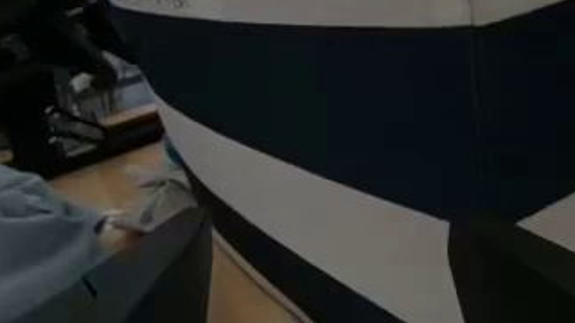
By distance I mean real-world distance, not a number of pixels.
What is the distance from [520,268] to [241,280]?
1.293 ft

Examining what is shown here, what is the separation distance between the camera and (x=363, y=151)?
0.20 m

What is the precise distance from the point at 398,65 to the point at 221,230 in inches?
10.60

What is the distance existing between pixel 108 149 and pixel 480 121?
0.69m

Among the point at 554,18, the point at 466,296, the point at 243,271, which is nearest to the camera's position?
the point at 466,296

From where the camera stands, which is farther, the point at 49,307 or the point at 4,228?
the point at 4,228

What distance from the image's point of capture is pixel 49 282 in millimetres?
350

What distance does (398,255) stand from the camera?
22.0 cm

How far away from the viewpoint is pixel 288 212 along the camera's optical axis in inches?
11.01

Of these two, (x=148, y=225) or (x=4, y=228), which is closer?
(x=4, y=228)

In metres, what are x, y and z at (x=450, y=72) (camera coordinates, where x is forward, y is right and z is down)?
(0.154, 0.043, -0.024)

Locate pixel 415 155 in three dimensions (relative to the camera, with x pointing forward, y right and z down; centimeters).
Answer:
(18.1, 3.9, -0.2)

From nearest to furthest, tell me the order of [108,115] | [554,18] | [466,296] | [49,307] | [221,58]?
[49,307] < [466,296] < [554,18] < [221,58] < [108,115]

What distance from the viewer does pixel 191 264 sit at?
0.09m

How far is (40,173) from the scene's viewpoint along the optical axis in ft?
2.36

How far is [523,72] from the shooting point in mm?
155

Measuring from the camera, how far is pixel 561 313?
72 mm

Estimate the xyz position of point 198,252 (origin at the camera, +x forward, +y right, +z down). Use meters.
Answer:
(0.093, -0.014, 0.014)

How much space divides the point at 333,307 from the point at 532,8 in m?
0.19

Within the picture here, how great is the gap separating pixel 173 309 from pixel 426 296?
6.20 inches

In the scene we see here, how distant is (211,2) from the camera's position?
22.5cm

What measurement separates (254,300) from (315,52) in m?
0.28

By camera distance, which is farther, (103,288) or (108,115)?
(108,115)
